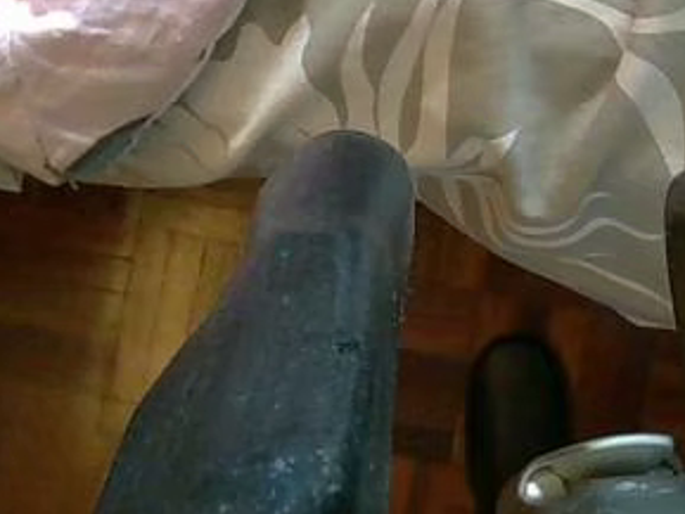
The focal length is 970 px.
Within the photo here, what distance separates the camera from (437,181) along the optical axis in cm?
28.7

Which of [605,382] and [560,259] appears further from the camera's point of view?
[605,382]

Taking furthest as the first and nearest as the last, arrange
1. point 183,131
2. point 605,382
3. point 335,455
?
point 605,382 > point 183,131 > point 335,455

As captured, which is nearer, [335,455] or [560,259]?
[335,455]

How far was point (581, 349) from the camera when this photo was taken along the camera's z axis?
2.241 ft

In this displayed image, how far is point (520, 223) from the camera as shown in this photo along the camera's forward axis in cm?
29.4

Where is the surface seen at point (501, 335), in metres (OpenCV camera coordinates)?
(0.116, 0.057, 0.696)

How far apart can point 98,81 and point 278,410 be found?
215 mm

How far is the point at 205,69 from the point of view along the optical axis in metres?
0.272

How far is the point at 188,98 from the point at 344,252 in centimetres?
21.2

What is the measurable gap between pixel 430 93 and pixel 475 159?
2.5 centimetres

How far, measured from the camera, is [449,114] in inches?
10.50

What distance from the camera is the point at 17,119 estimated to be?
0.266m

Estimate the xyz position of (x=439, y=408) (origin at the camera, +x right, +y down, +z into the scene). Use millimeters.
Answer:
(73, 111, 717)

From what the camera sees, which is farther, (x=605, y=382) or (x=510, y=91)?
(x=605, y=382)

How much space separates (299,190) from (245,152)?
206mm

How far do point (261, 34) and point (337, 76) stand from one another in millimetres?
24

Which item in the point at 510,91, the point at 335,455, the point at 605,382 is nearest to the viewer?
the point at 335,455

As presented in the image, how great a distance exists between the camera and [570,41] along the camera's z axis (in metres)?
0.248

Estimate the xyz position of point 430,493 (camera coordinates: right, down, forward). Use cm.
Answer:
(6.7, 17.4, 72.9)

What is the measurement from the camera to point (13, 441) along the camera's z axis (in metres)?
0.747

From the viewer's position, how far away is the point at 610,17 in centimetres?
24.3

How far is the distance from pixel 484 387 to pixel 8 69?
480 millimetres
